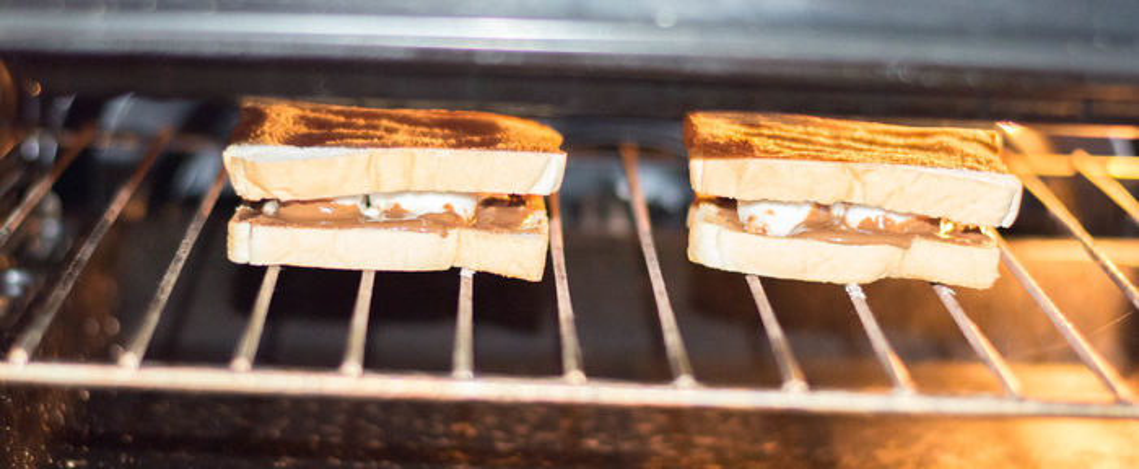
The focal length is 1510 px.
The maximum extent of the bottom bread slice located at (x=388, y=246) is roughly 4.1 inches.
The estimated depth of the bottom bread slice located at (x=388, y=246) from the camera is 19.5 inches.
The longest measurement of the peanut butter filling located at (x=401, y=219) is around 4.0 inches.
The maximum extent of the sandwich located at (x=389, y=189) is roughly 4.2 inches.
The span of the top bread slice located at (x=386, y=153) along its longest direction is 4.4 inches.
